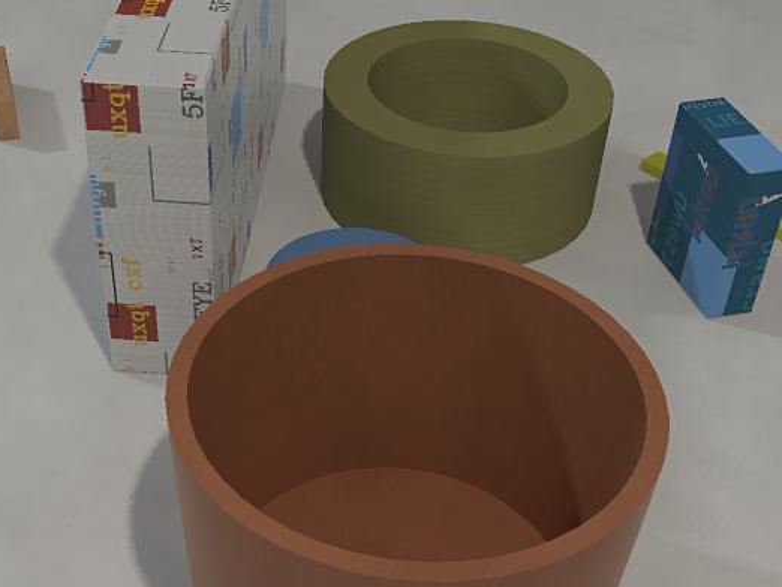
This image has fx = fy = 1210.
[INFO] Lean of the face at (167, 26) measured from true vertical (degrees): 90 deg
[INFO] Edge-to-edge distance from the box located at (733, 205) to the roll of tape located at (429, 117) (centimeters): 2.4 centimeters
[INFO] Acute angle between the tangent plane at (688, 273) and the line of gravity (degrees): 0 deg
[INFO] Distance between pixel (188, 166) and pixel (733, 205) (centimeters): 18.3 centimeters
